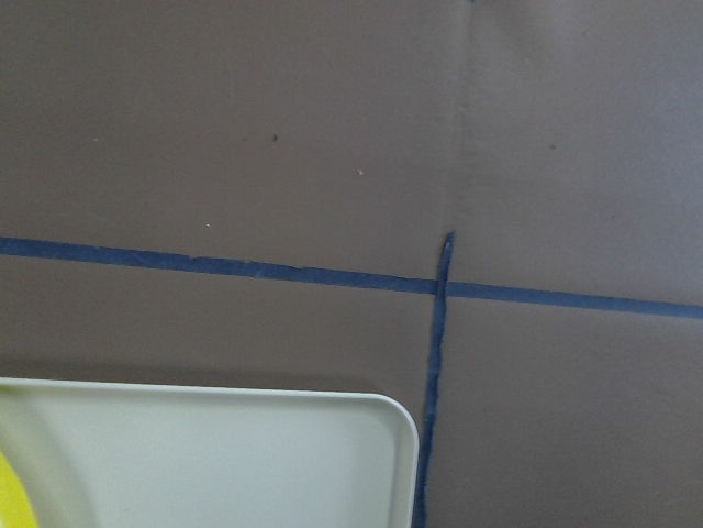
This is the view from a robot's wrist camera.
**From where the camera stands, is the surface at 658,50 or the surface at 347,122 closer?**
surface at 347,122

**What's the distance to the surface at 554,105 from the camera position (cm)? Round it.**
38

**Distance of the surface at 288,345 relative to the surface at 347,122 (cm)? Round it.**
15

**If I'm looking through this camera, how far away is the surface at 348,59 (cm)? Round it.**
35

**Give the depth of the surface at 288,345 relative to the camera. Measure in cm. Round it.**
33

